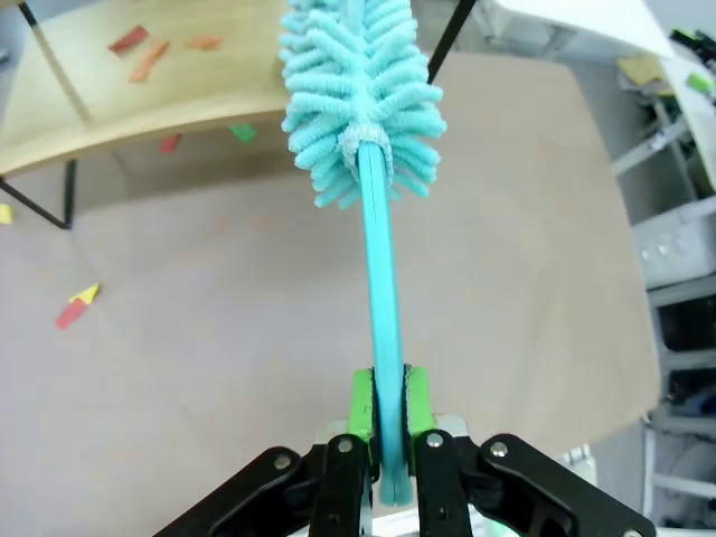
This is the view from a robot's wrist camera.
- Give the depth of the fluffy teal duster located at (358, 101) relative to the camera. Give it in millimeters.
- around 145 mm
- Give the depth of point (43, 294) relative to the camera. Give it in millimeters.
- around 387 mm
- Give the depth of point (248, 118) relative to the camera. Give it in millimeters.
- around 307 mm
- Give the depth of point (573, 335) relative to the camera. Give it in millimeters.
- around 497 mm
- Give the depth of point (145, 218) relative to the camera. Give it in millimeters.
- around 429 mm
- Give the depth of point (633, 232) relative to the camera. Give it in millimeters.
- around 1543 mm
